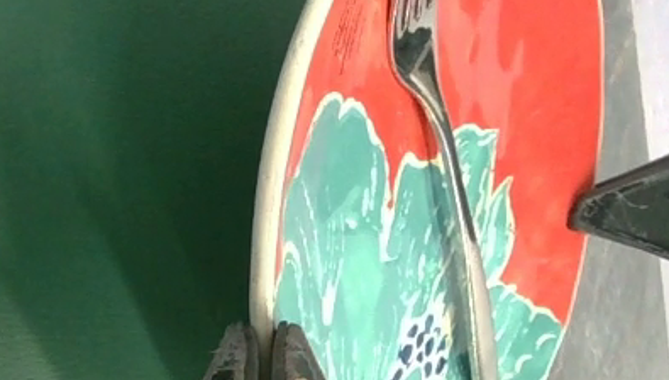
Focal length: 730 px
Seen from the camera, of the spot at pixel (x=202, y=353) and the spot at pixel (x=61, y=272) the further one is the spot at pixel (x=202, y=353).
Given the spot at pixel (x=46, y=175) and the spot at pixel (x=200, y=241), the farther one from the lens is the spot at pixel (x=200, y=241).
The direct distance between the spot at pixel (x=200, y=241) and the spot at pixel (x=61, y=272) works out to 46 mm.
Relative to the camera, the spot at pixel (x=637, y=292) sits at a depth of 579 mm.
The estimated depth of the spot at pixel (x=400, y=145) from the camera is 212 mm.
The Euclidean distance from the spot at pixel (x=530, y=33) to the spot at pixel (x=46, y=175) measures 170 mm.
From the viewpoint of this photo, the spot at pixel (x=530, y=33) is 259 mm away.
